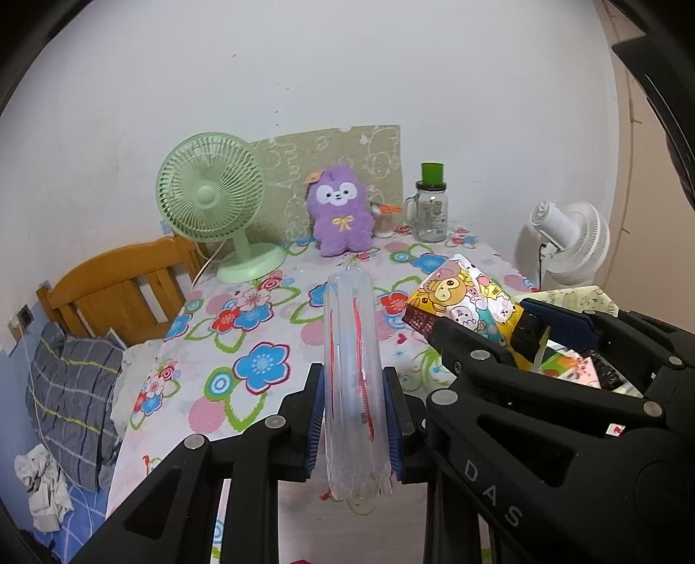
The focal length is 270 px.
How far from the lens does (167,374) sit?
338mm

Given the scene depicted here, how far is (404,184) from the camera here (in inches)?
25.97

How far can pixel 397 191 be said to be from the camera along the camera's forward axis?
670 millimetres

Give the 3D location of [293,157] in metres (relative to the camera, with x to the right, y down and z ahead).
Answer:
(-0.140, -0.362, 0.583)

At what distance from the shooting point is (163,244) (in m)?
0.60

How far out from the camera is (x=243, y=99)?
469 millimetres

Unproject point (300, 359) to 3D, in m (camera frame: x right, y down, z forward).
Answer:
(-0.067, 0.077, 0.352)

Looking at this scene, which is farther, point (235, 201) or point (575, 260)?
point (575, 260)

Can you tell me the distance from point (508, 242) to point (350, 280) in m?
0.89

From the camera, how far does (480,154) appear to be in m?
0.62

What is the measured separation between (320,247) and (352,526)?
53.6 cm

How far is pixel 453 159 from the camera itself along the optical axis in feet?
2.06

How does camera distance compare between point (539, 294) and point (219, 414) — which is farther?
point (219, 414)

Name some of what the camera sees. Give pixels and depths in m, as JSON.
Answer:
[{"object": "flowered tablecloth", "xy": [243, 329], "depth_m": 0.417}, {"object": "cartoon pack", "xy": [460, 295], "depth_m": 0.128}]

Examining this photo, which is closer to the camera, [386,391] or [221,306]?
[386,391]

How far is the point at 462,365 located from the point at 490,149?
802 millimetres

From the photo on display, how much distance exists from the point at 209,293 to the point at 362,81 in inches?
24.46

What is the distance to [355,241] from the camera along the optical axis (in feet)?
1.91
